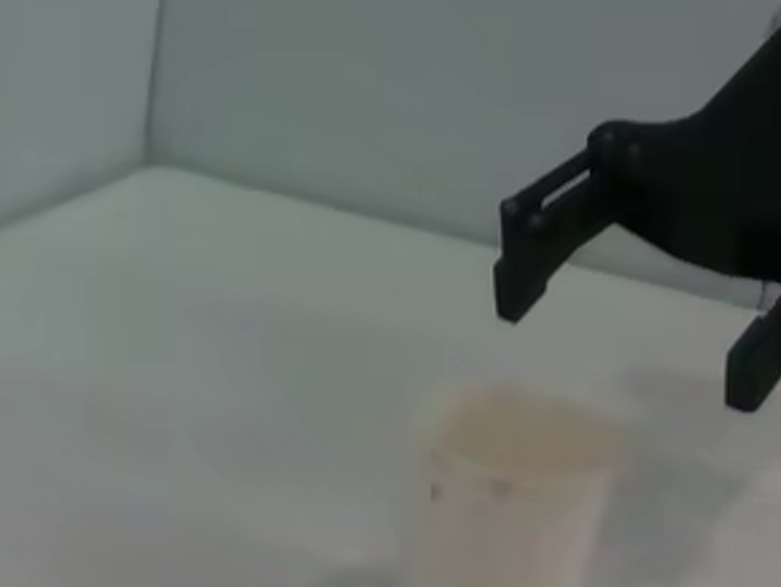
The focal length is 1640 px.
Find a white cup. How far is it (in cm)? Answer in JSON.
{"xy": [515, 467], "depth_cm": 54.8}
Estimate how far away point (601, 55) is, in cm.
93.8
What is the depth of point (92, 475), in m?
0.638
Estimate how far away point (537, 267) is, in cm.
48.5
